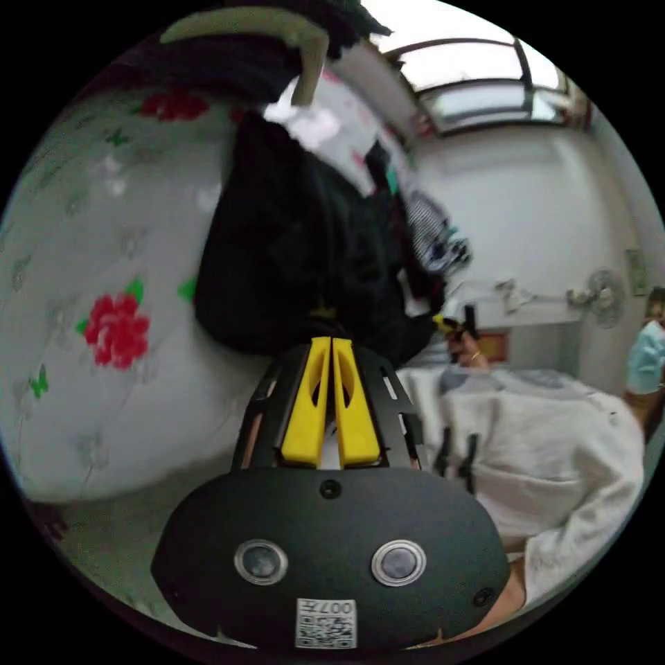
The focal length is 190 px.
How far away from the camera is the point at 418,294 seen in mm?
817
